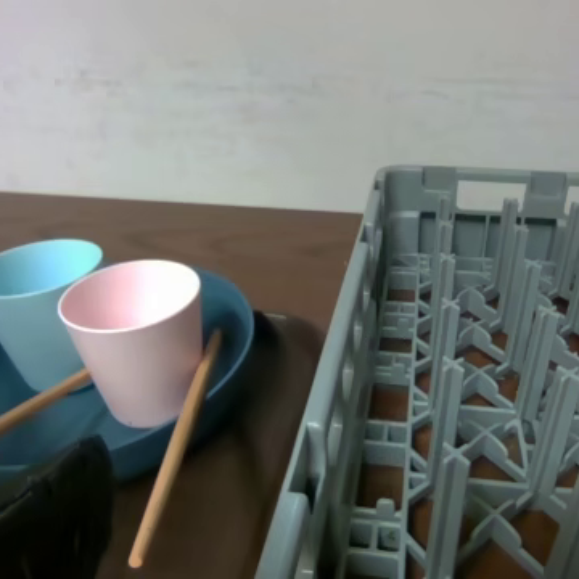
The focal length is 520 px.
[INFO] forward distance from the gripper tips along the gripper's axis to the cup at <132, 306> (centimeters): 22
[INFO] the cup at <132, 306> left-right relation to gripper: left
